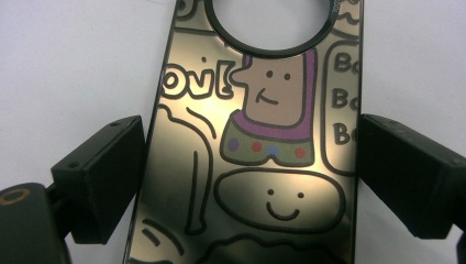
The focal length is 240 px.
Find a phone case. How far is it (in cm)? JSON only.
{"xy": [246, 196], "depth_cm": 7.6}
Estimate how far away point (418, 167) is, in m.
0.061
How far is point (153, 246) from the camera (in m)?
0.073
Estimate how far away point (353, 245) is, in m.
0.074
